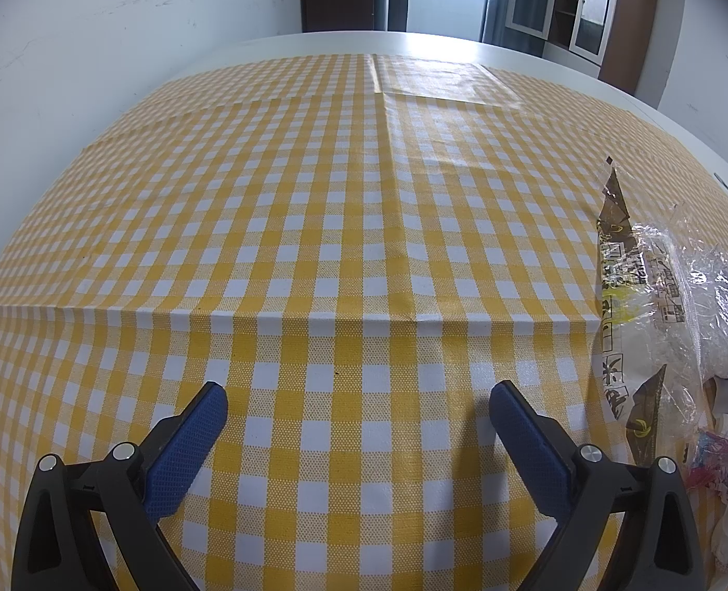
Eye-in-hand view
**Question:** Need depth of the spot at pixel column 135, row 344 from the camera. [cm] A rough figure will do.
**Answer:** 13

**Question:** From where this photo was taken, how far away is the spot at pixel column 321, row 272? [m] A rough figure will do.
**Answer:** 0.15

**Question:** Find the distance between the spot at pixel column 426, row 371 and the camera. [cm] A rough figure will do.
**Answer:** 12

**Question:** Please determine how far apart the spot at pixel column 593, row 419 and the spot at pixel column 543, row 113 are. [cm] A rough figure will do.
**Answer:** 38

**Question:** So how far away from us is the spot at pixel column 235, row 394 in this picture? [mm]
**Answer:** 116

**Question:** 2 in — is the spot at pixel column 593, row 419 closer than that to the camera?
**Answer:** No.

